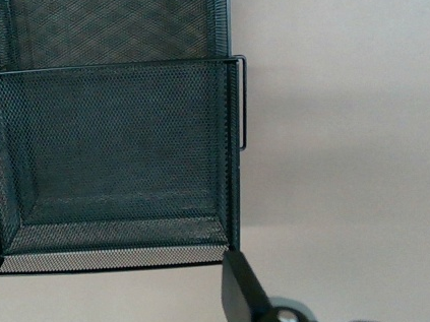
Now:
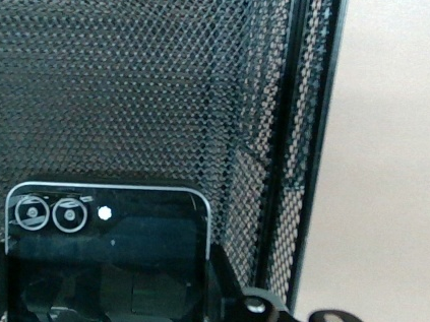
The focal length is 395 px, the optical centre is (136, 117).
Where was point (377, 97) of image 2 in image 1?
[311, 99]
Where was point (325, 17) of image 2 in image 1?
[236, 79]
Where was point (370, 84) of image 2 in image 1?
[305, 92]
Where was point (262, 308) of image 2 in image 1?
on the gripper
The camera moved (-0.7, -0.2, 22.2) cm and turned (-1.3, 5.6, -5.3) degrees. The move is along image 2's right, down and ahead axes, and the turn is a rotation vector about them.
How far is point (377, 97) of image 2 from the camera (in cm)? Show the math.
Match in image 1: (311, 99)
Lens distortion: small
Corrected for the turn = (311, 99) rotated by (1.3, -5.6, 5.3) degrees = (268, 105)
Parallax in x = 268 − 377 = -109 px
Pixels from centre = 268 − 136 = 132 px
Depth = (focal length × move right − pixels from centre × move ahead) / parallax = (395 × (-0.7) − 132 × 22.2) / (-109) = (-276.5 − 2930.4) / (-109) = -3206.9 / (-109) = 29.4 cm
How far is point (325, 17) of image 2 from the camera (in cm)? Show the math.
Match in image 1: (236, 79)
Lens distortion: small
Corrected for the turn = (236, 79) rotated by (1.3, -5.6, 5.3) degrees = (199, 78)
Parallax in x = 199 − 325 = -126 px
Pixels from centre = 199 − 136 = 63 px
Depth = (focal length × move right − pixels from centre × move ahead) / parallax = (395 × (-0.7) − 63 × 22.2) / (-126) = (-276.5 − 1398.6) / (-126) = -1675.1 / (-126) = 13.3 cm
